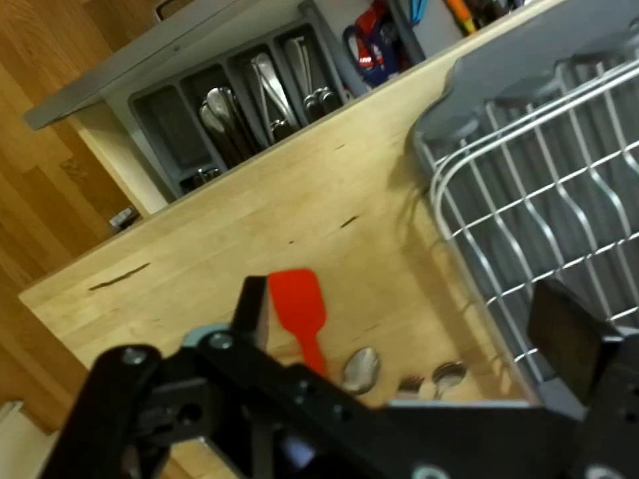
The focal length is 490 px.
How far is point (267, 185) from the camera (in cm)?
50.3
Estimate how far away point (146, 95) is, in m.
0.62
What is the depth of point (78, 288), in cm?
55.9
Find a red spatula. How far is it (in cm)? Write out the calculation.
Location: (293, 285)
Edge pixels: (285, 328), (325, 317)
Size in the image = sqrt((325 - 285)^2 + (328 - 317)^2) = 41 px
Actual size: about 4.9 cm
Depth = focal length * actual size / size in the image = 490 * 4.9 / 41 = 58.6 cm
